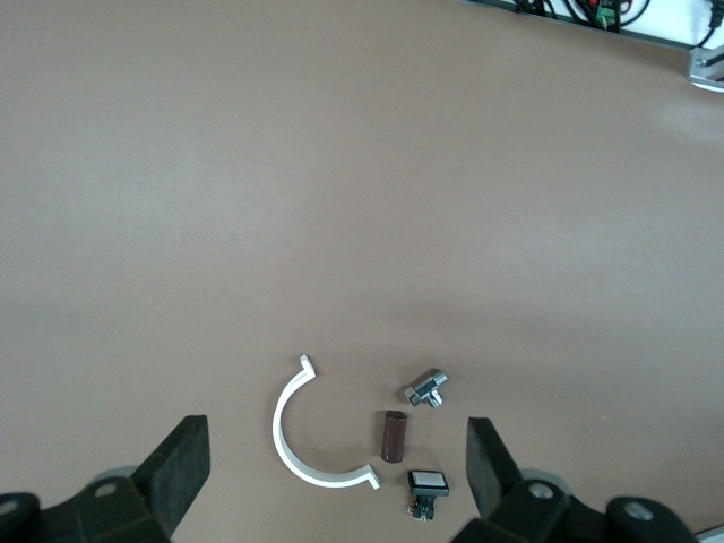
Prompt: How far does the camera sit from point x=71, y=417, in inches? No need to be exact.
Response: ~22 in

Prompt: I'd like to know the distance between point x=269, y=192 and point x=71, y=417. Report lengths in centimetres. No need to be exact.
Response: ~38 cm

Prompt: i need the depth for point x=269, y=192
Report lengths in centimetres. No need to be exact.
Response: ~56 cm

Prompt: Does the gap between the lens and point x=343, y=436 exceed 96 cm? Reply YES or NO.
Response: NO

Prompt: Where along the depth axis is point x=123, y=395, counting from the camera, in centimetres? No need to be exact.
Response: ~56 cm

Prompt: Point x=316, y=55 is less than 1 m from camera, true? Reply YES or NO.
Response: YES

